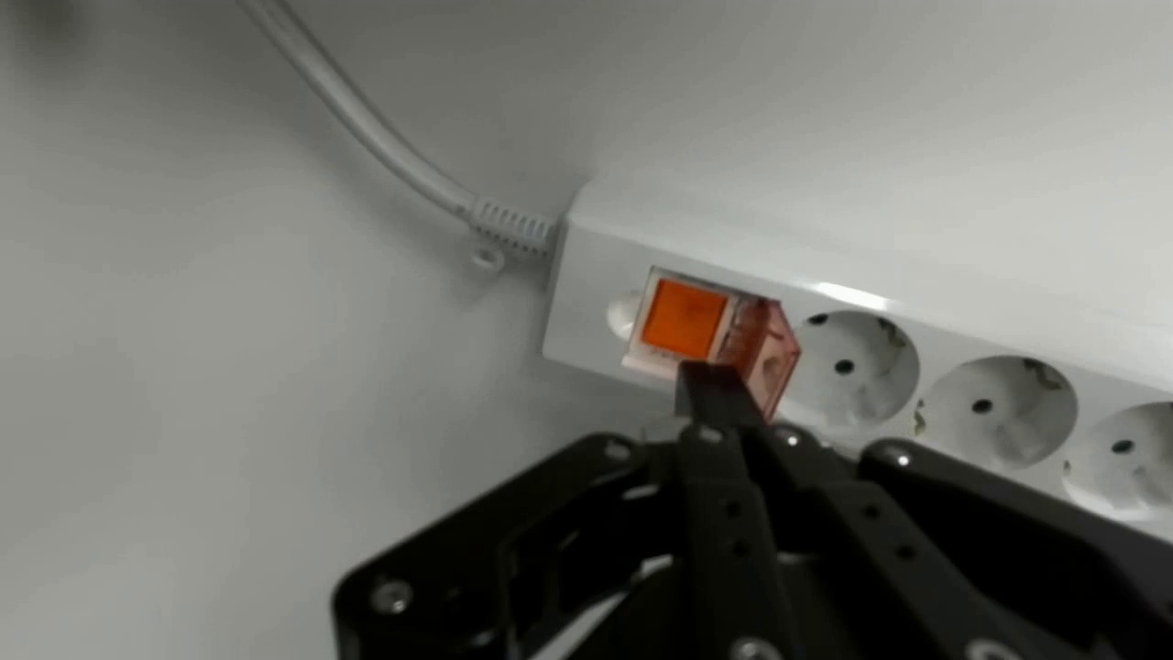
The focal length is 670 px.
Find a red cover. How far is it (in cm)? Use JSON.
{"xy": [772, 358], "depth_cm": 17.5}
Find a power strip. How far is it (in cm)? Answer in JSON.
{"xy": [925, 344], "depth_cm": 17.8}
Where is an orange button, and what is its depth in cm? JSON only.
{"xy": [684, 318], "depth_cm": 18.5}
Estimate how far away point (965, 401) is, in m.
0.19
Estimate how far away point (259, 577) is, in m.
0.34
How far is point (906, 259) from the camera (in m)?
0.21
